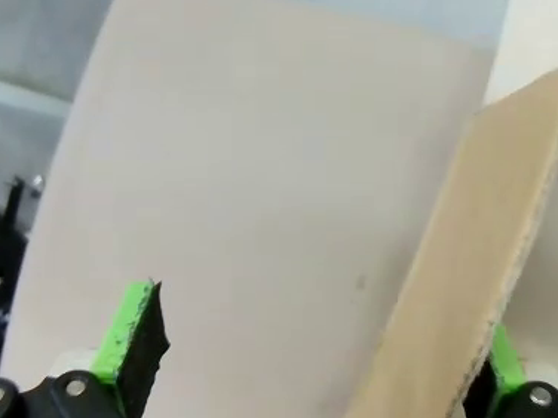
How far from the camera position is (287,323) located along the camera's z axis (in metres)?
0.370

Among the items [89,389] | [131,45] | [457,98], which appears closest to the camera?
[89,389]

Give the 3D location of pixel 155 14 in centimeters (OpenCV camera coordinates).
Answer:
(-11.1, -17.3, 44.7)

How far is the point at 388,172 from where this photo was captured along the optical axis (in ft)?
1.117

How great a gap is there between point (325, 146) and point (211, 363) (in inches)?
7.32

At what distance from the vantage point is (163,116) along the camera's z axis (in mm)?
433

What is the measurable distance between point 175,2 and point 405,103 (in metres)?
0.228

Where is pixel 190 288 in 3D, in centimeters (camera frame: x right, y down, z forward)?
(-6.9, 6.2, 41.0)

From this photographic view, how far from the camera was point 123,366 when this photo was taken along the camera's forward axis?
113 mm

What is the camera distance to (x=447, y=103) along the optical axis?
324 mm

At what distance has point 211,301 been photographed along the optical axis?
401 mm

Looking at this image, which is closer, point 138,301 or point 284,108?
point 138,301

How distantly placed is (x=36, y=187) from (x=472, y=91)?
140.8 cm

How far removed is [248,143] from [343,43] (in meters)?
0.101

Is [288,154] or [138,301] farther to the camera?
[288,154]

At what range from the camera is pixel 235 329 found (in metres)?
0.389

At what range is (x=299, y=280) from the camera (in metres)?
0.367

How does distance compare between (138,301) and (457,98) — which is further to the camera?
(457,98)

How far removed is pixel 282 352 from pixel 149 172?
0.184m

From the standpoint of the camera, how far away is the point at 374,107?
34.8 cm

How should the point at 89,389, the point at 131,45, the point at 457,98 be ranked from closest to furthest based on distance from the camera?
the point at 89,389 → the point at 457,98 → the point at 131,45

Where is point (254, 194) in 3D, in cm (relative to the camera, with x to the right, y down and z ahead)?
(-1.8, -1.0, 38.7)
